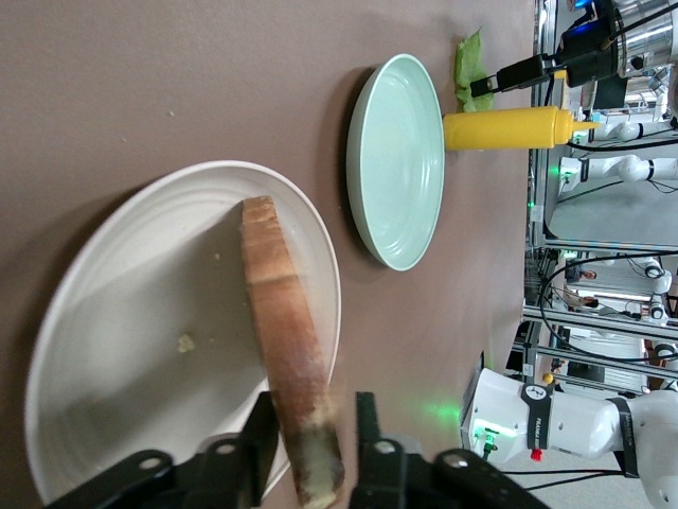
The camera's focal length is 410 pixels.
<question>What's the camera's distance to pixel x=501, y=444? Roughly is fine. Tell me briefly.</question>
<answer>In this image, the depth of pixel x=501, y=444 is roughly 80 centimetres.</answer>
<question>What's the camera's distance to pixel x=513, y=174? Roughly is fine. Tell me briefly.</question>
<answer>In this image, the depth of pixel x=513, y=174 is roughly 105 centimetres.</answer>
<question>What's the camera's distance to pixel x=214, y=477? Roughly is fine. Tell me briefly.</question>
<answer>In this image, the depth of pixel x=214, y=477 is roughly 10 centimetres.</answer>
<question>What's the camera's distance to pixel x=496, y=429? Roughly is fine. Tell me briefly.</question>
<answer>In this image, the depth of pixel x=496, y=429 is roughly 80 centimetres.</answer>
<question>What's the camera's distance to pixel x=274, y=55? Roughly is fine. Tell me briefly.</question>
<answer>In this image, the depth of pixel x=274, y=55 is roughly 26 centimetres.</answer>
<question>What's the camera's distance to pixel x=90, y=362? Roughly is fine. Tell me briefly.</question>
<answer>In this image, the depth of pixel x=90, y=362 is roughly 17 centimetres.</answer>
